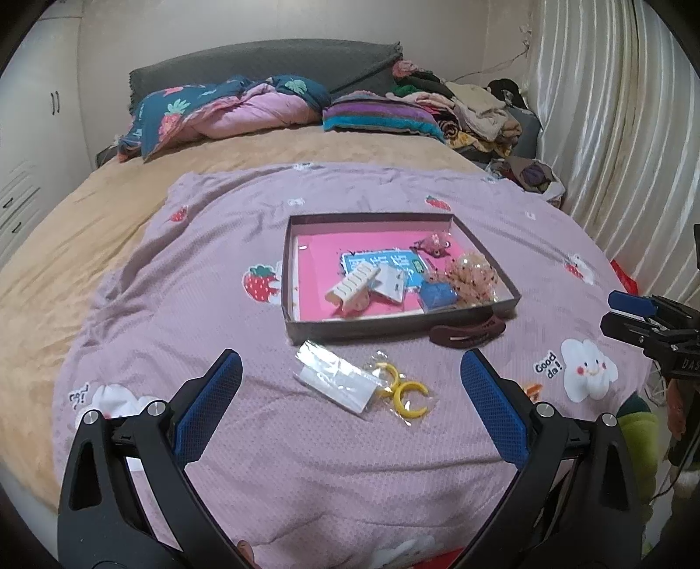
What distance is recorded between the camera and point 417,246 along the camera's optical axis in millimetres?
443

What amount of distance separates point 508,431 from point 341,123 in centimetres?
128.7

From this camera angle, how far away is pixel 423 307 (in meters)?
0.33

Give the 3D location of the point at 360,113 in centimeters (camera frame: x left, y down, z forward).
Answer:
(-5.3, -77.1, 108.8)

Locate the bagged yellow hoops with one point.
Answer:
(405,390)

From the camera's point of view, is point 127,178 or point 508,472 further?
point 127,178

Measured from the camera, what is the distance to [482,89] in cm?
153.6

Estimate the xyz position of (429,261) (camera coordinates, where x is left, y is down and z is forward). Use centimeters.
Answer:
(-12.6, -2.9, 41.2)

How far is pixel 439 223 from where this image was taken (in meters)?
0.48

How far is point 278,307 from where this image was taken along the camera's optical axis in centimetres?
32.6

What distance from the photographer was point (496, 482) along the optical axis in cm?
18.2

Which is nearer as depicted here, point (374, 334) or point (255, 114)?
point (374, 334)

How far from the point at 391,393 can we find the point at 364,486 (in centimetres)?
9.6

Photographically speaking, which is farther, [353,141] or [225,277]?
[353,141]

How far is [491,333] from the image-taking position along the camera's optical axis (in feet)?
0.98

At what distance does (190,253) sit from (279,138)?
84.8 centimetres

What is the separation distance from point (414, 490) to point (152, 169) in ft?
4.00

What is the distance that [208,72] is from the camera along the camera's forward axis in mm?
1315
